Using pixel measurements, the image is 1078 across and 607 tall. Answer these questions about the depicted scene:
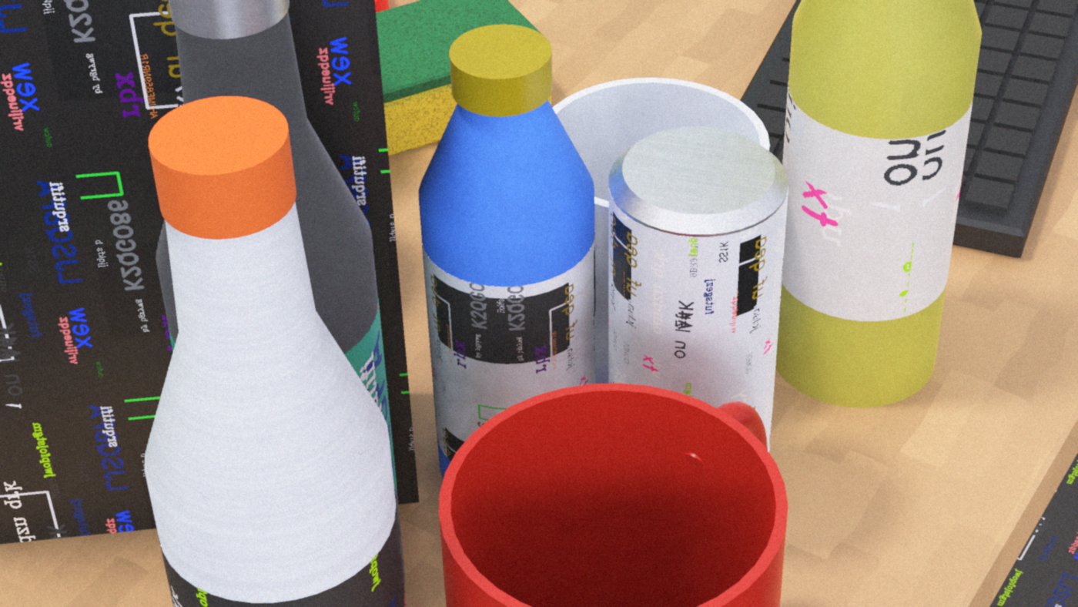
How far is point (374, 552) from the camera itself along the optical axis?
0.476 meters

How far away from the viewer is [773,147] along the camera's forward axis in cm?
77.9

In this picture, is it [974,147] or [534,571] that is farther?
[974,147]

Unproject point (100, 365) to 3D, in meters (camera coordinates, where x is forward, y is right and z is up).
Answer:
(0.597, -0.136, -0.019)

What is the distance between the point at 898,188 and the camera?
0.623 m

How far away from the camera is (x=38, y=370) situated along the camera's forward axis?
1.954 ft

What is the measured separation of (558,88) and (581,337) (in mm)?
258

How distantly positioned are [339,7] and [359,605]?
0.164m

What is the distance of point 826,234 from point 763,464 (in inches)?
6.18

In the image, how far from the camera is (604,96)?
0.668 meters

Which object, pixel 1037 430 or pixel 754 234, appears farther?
pixel 1037 430

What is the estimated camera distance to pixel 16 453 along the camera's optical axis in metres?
0.616

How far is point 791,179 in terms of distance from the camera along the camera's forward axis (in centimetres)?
64.5

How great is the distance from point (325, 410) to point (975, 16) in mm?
271

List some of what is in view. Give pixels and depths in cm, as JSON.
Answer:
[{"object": "bottle", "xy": [505, 239], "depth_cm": 57.3}, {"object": "mug", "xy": [614, 504], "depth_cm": 55.4}]

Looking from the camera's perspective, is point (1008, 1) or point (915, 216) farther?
point (1008, 1)

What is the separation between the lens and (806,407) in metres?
0.684

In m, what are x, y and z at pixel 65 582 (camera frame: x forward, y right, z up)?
(0.627, -0.154, -0.091)
